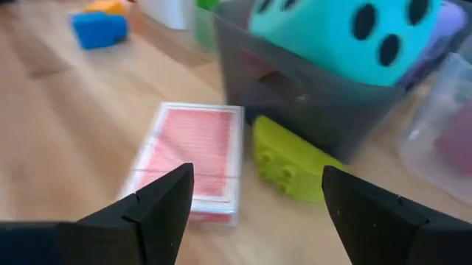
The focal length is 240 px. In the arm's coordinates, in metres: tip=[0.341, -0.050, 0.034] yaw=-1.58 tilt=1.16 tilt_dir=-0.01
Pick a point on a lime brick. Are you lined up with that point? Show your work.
Lime brick: pixel (291, 163)
Spot straight below the gripper: (253, 224)
Gap right in the image ≈ 0.023 m
Gap up in the image ≈ 0.024 m
Image right, in the arm's axes = (cos(yaw), sin(yaw)) = (cos(-1.58), sin(-1.58)) = (-0.009, -1.000)
Image up, in the arm's axes = (-sin(yaw), cos(yaw)) = (1.000, -0.009)
Move = gap right * image right + gap up * image up = 0.023 * (-0.009, -1.000) + 0.024 * (1.000, -0.009) = (0.024, -0.023) m
New position = tip + move = (0.341, -0.050) + (0.024, -0.023) = (0.365, -0.073) m
Length of the move = sqrt(0.024^2 + (-0.023)^2) = 0.033 m
Lined up (within 0.02 m)? 0.033 >= 0.02, so no
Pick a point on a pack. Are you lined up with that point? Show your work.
Pack: pixel (193, 155)
Spot straight below the gripper: (253, 224)
Gap right in the image ≈ -0.038 m
Gap up in the image ≈ 0.037 m
Image right, in the arm's axes = (cos(yaw), sin(yaw)) = (cos(-1.58), sin(-1.58)) = (-0.009, -1.000)
Image up, in the arm's axes = (-sin(yaw), cos(yaw)) = (1.000, -0.009)
Move = gap right * image right + gap up * image up = -0.038 * (-0.009, -1.000) + 0.037 * (1.000, -0.009) = (0.037, 0.038) m
New position = tip + move = (0.341, -0.050) + (0.037, 0.038) = (0.378, -0.012) m
Length of the move = sqrt(0.037^2 + 0.038^2) = 0.053 m
Lined up (within 0.02 m)? 0.053 >= 0.02, so no
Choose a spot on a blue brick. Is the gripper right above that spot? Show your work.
Blue brick: pixel (99, 29)
Spot straight below the gripper: (253, 224)
Gap right in the image ≈ -0.172 m
Gap up in the image ≈ 0.224 m
Image right, in the arm's axes = (cos(yaw), sin(yaw)) = (cos(-1.58), sin(-1.58)) = (-0.009, -1.000)
Image up, in the arm's axes = (-sin(yaw), cos(yaw)) = (1.000, -0.009)
Move = gap right * image right + gap up * image up = -0.172 * (-0.009, -1.000) + 0.224 * (1.000, -0.009) = (0.226, 0.170) m
New position = tip + move = (0.341, -0.050) + (0.226, 0.170) = (0.567, 0.120) m
Length of the move = sqrt(0.226^2 + 0.170^2) = 0.283 m
Lined up (within 0.02 m)? 0.283 >= 0.02, so no
